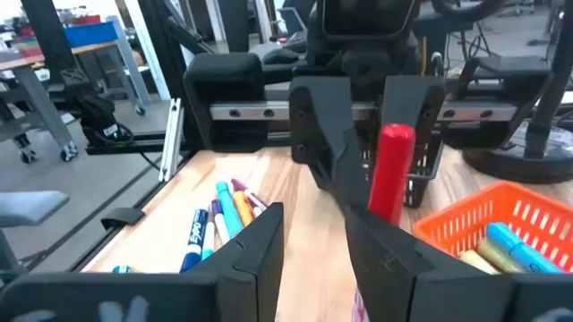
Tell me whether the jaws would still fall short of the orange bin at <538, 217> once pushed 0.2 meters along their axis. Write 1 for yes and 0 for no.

0

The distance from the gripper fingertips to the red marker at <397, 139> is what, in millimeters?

The fingertips are 40 millimeters from the red marker at <397, 139>.

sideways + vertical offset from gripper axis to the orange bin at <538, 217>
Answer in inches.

The alignment correction needed for the orange bin at <538, 217> in gripper coordinates is 7.9 inches to the right and 2.9 inches down.

